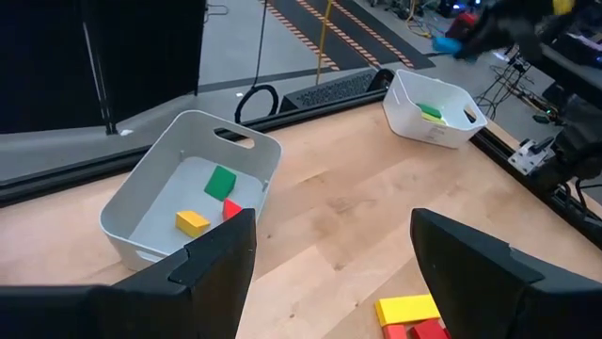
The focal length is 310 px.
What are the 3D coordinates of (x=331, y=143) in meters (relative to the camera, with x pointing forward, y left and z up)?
(0.562, -0.052, 0.053)

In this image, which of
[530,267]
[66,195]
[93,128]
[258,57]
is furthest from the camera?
[258,57]

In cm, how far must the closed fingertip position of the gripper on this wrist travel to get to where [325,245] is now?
32.0

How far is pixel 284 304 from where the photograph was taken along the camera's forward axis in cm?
34.9

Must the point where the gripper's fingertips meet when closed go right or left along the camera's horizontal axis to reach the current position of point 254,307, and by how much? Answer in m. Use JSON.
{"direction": "left", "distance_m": 0.065}

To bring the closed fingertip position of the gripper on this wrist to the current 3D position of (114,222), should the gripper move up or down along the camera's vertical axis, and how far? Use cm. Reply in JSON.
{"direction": "down", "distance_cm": 3.1}

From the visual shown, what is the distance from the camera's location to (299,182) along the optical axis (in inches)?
18.84

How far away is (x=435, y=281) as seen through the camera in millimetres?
88

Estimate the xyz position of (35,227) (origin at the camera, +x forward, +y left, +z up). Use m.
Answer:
(0.320, 0.285, -0.058)

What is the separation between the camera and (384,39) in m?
3.436

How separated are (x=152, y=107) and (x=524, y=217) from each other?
5.483 feet

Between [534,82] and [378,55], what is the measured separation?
7.157 feet

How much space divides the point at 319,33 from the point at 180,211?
2995mm

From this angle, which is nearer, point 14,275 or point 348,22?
point 14,275

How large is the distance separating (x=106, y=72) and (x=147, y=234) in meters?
1.241

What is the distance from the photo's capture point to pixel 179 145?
0.408 meters

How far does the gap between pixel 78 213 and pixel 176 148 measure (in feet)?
0.432

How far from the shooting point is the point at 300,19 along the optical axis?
10.113 feet

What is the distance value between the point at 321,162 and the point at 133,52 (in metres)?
1.221

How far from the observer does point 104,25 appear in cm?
115.3

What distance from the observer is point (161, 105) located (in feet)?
5.476

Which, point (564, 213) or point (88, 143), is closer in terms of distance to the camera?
point (564, 213)

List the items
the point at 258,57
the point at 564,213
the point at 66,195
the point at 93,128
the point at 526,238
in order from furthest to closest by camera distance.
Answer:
the point at 258,57
the point at 93,128
the point at 564,213
the point at 526,238
the point at 66,195

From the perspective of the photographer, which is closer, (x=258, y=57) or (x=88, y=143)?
(x=88, y=143)

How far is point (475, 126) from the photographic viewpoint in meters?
0.649

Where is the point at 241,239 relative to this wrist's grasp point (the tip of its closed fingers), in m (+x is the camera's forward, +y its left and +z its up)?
(-0.022, 0.028, 0.000)

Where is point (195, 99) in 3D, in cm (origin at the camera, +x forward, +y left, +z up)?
(182.1, 64.9, 43.8)
